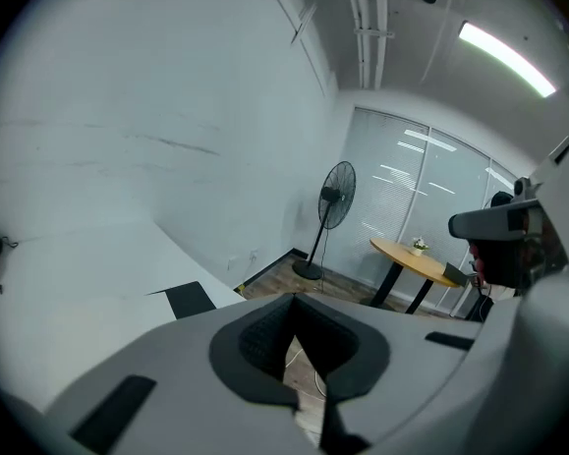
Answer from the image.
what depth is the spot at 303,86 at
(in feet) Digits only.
3.1

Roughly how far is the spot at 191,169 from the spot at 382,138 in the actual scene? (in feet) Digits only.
7.3

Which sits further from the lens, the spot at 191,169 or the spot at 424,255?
spot at 424,255

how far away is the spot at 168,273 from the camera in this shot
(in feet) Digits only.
1.0

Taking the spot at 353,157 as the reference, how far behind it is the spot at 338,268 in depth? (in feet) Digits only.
1.2

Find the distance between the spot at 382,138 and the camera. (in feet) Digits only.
5.2

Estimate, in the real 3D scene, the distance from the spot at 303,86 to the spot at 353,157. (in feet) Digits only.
3.9

